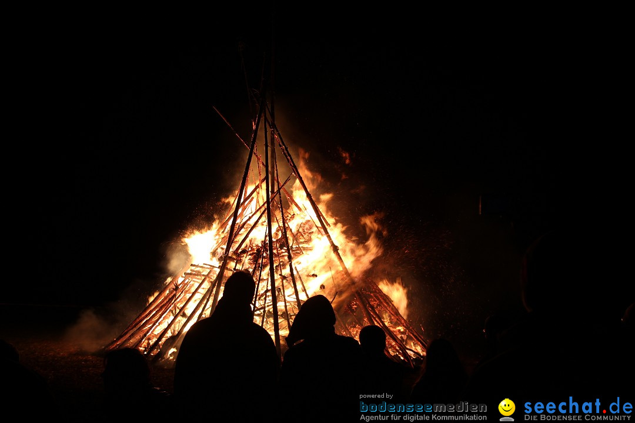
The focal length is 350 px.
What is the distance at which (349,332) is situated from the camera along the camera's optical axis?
4801mm

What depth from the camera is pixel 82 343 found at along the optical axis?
5664mm

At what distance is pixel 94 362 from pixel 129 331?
1.88 ft

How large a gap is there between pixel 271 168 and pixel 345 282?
2136 millimetres

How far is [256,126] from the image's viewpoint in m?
5.19

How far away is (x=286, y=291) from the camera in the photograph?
543 centimetres

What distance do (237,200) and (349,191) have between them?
9.45 ft

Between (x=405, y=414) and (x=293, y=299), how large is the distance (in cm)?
336

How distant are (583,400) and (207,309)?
486 centimetres

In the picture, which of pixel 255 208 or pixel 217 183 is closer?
pixel 255 208

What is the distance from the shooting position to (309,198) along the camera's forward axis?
5234 millimetres

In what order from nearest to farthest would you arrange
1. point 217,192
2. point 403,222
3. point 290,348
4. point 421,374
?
point 290,348
point 421,374
point 403,222
point 217,192

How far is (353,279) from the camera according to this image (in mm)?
5145

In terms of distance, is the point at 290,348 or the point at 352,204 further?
the point at 352,204

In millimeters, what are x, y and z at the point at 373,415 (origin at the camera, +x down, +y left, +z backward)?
(1183, -325, -2039)

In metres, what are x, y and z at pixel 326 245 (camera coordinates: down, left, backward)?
(0.56, -0.14, -5.81)

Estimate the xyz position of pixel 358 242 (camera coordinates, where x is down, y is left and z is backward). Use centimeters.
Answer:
(53, -70, -598)

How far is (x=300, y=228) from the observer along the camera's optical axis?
595cm

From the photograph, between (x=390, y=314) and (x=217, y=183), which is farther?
(x=217, y=183)

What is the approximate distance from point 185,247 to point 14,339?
9.93 feet

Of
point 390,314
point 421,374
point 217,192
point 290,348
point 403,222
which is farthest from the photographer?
point 217,192

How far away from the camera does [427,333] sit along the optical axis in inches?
247

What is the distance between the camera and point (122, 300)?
816cm
